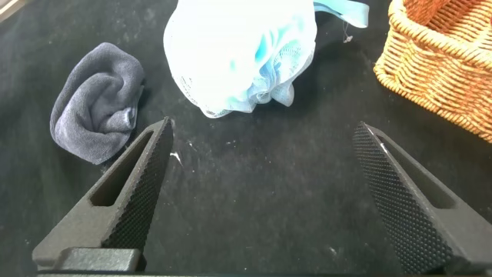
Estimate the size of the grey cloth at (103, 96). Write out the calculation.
Physical size ≈ 12.7 cm
Endpoints: (74, 154), (126, 53)
Size in pixels = √((126 - 74)² + (154 - 53)²) = 114 px
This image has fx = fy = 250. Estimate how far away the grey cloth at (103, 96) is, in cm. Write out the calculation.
Distance = focal length · physical size / size in pixels = 250 · 12.7 / 114 = 27.9 cm
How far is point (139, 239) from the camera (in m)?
0.09
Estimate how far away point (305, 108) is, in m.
0.24
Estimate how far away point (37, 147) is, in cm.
32.5
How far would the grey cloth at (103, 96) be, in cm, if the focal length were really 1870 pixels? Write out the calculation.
Distance = focal length · physical size / size in pixels = 1870 · 12.7 / 114 = 208.3 cm
